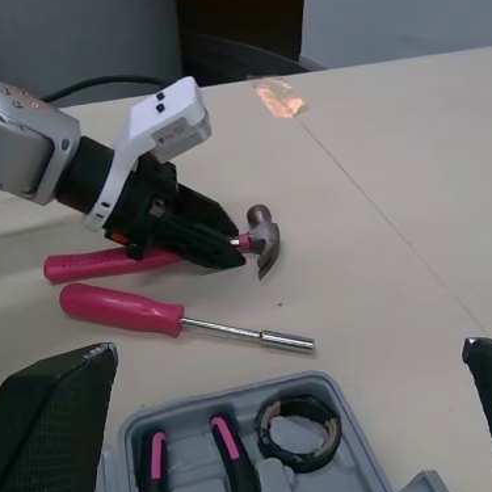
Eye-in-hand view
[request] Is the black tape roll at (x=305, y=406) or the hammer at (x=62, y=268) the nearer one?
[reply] The black tape roll
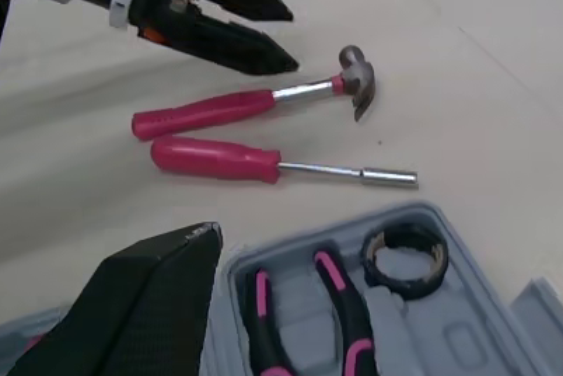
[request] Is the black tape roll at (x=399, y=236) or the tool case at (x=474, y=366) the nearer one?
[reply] The tool case
